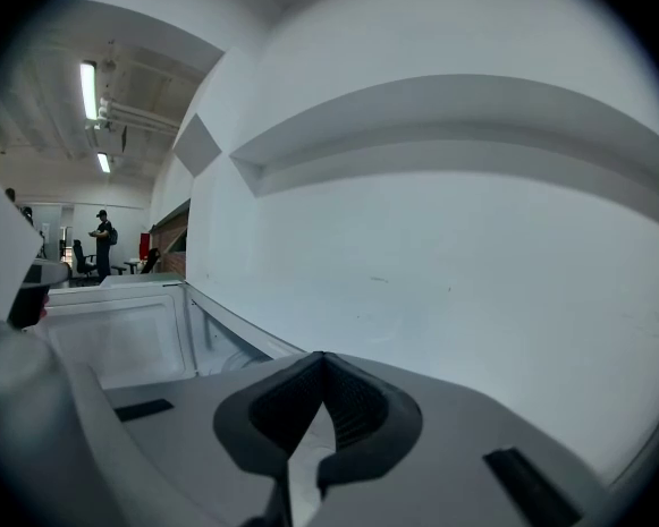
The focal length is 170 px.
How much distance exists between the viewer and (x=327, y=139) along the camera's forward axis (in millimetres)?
499

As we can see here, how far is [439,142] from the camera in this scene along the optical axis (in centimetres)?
34.0

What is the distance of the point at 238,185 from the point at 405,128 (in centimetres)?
66.3

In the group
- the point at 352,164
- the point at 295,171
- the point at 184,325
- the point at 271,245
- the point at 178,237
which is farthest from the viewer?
the point at 178,237

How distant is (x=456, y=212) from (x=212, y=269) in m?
0.82

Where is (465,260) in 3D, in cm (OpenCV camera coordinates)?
(31.0, -0.9, 33.3)

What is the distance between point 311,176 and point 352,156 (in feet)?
0.51

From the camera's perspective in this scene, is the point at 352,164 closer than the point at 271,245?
Yes

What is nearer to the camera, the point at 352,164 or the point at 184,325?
the point at 184,325

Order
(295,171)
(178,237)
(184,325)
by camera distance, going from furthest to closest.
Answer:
(178,237), (295,171), (184,325)

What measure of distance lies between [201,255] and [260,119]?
0.58 meters

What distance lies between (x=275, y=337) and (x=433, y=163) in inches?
19.30

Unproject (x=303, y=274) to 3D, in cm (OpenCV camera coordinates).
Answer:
(-8.9, 3.9, 57.9)

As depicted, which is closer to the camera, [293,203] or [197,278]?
[293,203]

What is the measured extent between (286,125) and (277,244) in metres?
0.41

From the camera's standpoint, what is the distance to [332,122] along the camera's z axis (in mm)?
413

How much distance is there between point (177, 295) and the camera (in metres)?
0.29

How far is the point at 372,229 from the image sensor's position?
1.474 feet

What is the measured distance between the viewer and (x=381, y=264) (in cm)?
44.0

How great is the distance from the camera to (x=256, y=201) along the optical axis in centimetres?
71.1

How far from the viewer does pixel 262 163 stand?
26.66 inches

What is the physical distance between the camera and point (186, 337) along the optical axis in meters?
0.31

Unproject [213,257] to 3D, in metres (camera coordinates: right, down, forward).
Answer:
(-0.461, -0.024, 0.610)
